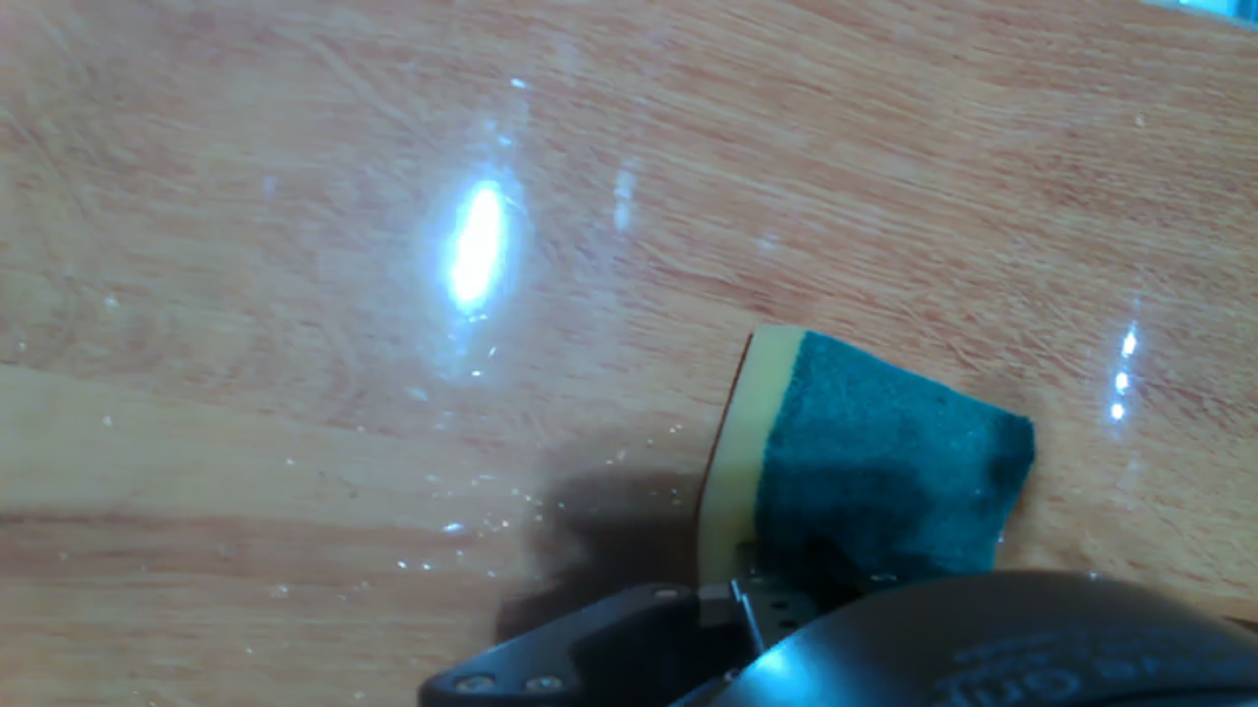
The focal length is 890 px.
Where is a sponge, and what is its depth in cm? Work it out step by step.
Pixel: (871, 464)
Endpoints: (717, 444), (997, 537)
Size in pixels = sqrt((997 - 717)^2 + (537 - 444)^2) = 295 px
Physical size: about 7.5 cm
Distance = focal length * physical size / size in pixels = 890 * 7.5 / 295 = 22.6 cm
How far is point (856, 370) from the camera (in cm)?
22.3
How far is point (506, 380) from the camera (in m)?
0.24
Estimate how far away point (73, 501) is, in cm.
22.4
